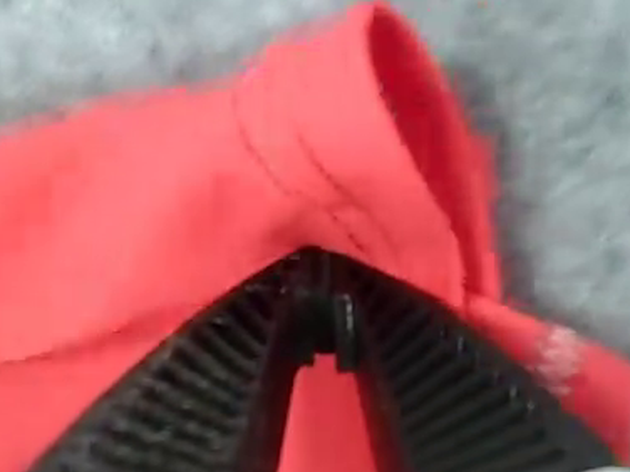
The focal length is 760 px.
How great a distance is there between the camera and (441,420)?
97mm

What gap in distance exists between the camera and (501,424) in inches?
3.73

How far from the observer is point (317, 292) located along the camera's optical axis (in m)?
0.125

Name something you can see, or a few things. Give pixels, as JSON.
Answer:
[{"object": "red shirt", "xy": [198, 206]}]

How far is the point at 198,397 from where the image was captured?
101 mm

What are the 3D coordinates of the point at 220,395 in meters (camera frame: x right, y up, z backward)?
(-0.012, -0.020, -0.101)

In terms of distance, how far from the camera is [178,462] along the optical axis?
0.300 ft

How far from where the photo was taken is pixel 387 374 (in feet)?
0.348

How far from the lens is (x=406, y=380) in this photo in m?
0.105

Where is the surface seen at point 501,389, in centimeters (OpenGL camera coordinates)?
(2.4, -2.0, -10.0)

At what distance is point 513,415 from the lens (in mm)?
96
